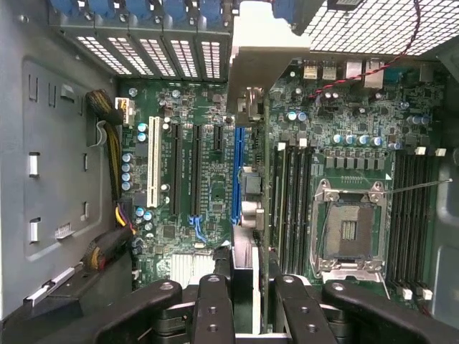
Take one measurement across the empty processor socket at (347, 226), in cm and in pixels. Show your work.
Physical size ≈ 8.6 cm
Edge pixels: (346, 269), (350, 184)
Size in pixels = √((350 - 346)² + (269 - 184)²) = 85 px
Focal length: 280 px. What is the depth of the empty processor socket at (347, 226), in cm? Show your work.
Depth = focal length × physical size / size in pixels = 280 × 8.6 / 85 = 28.3 cm
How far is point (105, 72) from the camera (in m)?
0.24
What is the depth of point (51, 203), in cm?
17.7
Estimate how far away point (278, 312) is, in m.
0.10
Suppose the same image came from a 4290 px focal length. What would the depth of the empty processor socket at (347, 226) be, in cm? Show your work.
Depth = focal length × physical size / size in pixels = 4290 × 8.6 / 85 = 434.0 cm
